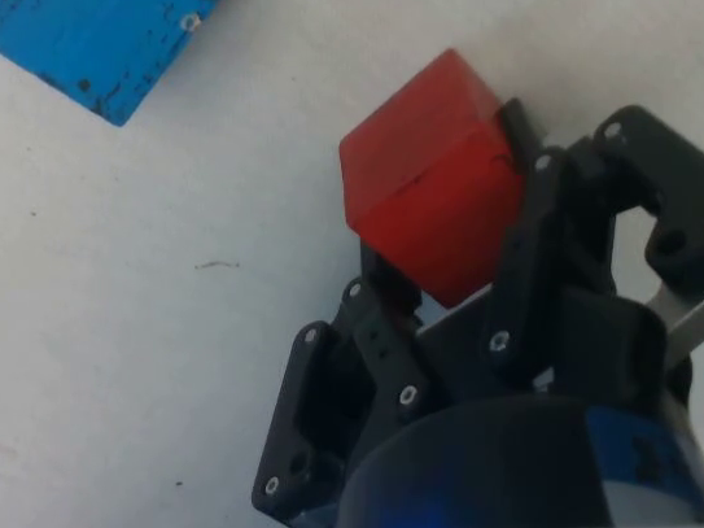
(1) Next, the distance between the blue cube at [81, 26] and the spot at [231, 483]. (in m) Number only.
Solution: 0.23
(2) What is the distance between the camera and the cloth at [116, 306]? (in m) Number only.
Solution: 0.30
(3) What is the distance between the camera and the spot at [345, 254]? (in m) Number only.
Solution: 0.29
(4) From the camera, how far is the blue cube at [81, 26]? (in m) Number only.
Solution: 0.19
